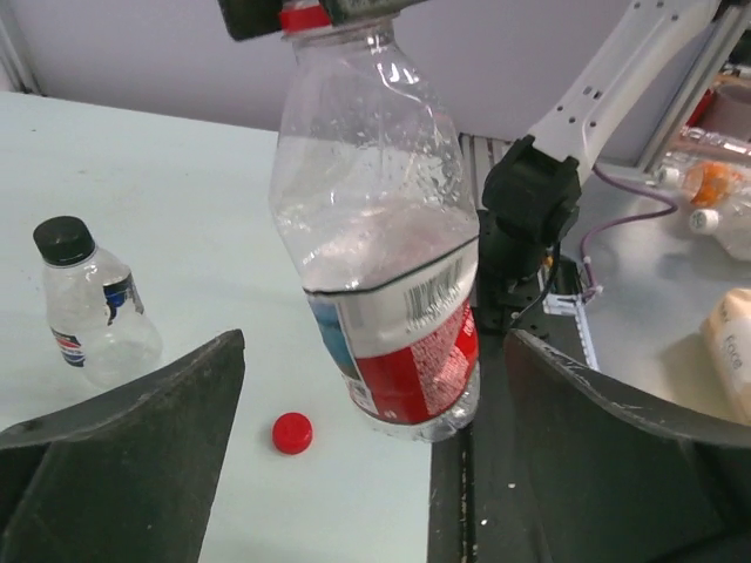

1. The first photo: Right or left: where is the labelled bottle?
left
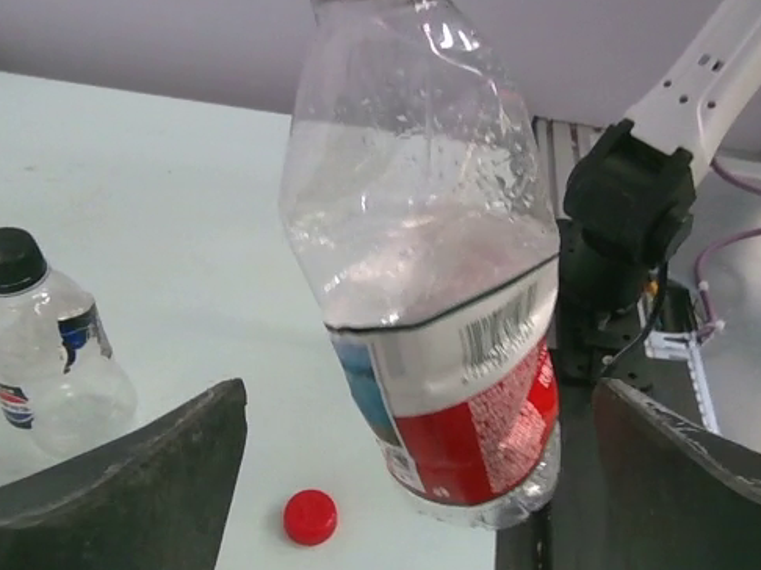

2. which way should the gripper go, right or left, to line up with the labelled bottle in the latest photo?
left
